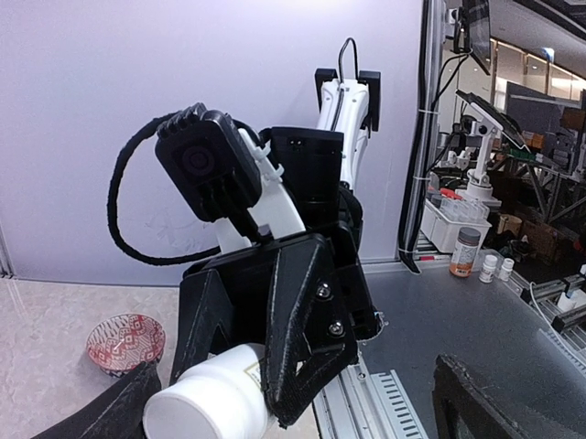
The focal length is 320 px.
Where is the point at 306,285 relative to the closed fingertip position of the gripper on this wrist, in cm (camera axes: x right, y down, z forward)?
(0.3, -2.5, 3.1)

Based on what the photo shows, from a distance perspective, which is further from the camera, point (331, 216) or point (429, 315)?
point (429, 315)

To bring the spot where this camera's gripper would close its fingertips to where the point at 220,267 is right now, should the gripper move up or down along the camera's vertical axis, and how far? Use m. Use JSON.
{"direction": "up", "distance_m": 0.027}

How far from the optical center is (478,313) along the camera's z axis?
54.9cm

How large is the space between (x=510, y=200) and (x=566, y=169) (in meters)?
0.835

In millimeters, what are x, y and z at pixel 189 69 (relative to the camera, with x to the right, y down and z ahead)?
(-194, -282, 539)

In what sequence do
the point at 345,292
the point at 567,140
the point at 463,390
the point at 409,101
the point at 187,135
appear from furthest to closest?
the point at 567,140 > the point at 409,101 > the point at 345,292 > the point at 187,135 > the point at 463,390

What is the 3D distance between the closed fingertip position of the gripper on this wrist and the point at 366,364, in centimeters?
39.9

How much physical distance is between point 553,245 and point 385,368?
9.788 feet

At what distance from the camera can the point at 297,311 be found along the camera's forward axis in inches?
4.55

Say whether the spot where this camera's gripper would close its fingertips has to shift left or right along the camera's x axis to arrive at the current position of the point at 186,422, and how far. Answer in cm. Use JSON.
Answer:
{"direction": "left", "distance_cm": 3.0}

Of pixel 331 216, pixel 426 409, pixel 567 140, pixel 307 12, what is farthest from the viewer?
pixel 567 140

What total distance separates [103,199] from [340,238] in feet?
2.031

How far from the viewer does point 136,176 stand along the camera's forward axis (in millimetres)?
601

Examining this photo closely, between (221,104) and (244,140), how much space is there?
1.545 feet

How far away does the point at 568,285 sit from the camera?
1.896 feet

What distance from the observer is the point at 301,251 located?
14.3 cm

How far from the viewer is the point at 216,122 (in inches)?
4.95

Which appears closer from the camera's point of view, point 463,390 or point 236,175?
point 463,390

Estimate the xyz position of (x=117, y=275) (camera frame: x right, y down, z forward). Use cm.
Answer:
(-41.2, 13.0, 67.2)

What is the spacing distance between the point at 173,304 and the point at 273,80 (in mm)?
456

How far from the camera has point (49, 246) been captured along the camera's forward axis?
0.619m

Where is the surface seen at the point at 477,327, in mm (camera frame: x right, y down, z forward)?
(338, 199, 509)

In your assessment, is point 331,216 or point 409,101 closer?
point 331,216

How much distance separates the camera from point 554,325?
0.476 metres

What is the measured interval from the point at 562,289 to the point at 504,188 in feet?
11.411

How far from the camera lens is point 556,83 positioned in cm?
338.7
